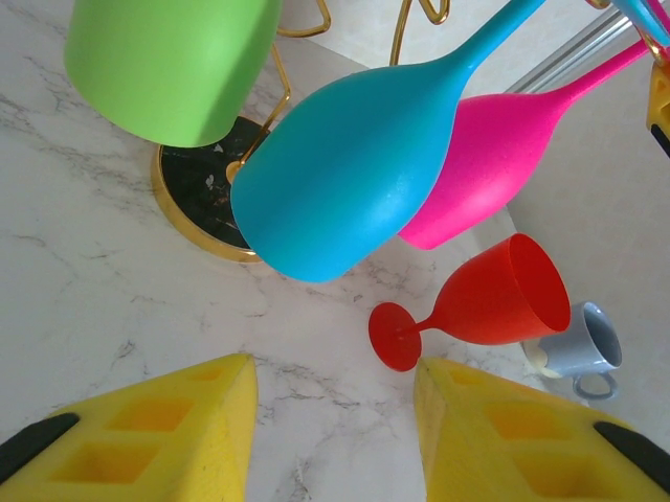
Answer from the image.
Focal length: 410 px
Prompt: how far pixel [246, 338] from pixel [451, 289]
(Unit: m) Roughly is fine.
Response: About 0.18m

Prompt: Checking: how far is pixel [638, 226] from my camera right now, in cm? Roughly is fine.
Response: About 63cm

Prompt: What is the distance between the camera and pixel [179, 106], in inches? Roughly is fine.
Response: About 7in

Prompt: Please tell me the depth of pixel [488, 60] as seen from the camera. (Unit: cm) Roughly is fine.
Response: About 70cm

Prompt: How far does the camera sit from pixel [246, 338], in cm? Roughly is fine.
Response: About 34cm

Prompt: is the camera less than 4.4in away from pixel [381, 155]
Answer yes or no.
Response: No

